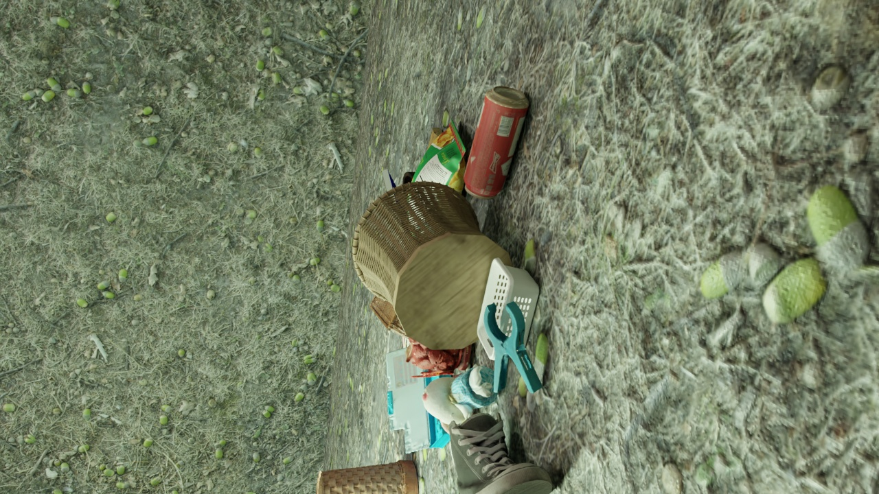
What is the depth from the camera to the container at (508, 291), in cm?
88.8
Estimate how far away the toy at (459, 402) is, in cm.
100.3
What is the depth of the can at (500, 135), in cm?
97.6
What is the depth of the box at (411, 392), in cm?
126.1
